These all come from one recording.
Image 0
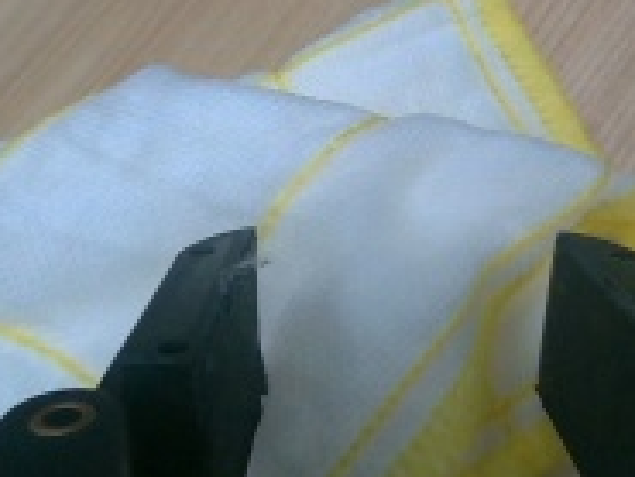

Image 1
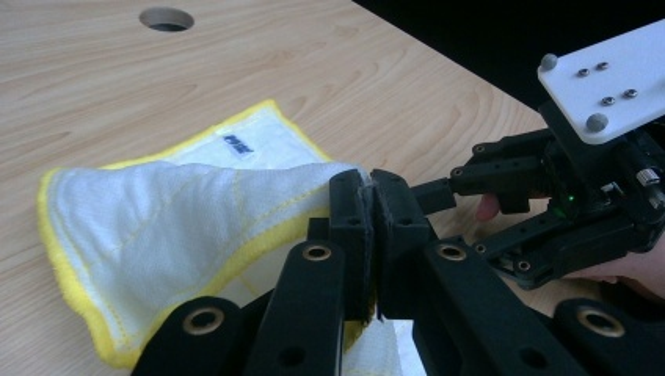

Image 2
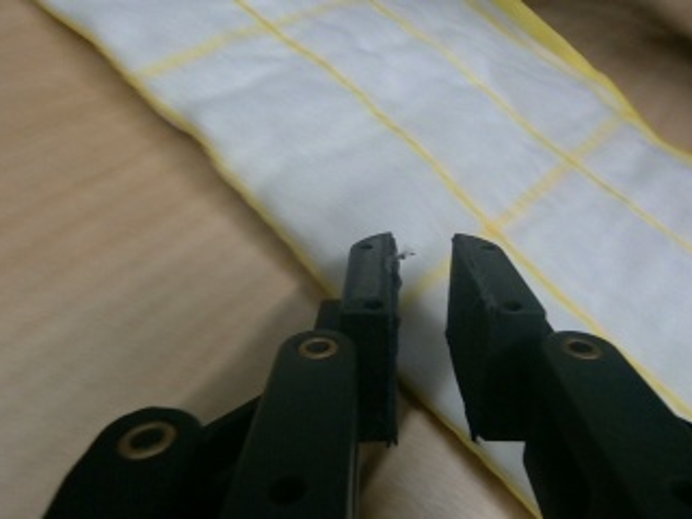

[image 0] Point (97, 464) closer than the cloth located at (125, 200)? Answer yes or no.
Yes
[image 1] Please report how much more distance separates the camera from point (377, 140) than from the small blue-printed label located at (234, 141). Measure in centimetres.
4.2 cm
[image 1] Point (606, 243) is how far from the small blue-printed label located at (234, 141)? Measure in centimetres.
23.0 cm
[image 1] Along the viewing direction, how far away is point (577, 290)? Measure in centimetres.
23.9 cm
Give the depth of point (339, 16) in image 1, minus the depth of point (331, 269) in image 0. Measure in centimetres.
32.5 cm
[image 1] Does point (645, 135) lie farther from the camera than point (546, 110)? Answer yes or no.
No
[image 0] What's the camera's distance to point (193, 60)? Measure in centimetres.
19.2 cm
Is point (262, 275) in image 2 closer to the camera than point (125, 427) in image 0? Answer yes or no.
No
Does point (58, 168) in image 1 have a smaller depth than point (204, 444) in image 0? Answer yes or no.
No
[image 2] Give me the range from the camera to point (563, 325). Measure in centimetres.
12.2 cm
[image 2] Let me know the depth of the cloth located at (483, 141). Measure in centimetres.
15.6 cm
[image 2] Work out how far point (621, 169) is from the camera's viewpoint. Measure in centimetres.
16.0 cm
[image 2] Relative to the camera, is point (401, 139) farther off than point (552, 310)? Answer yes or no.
Yes
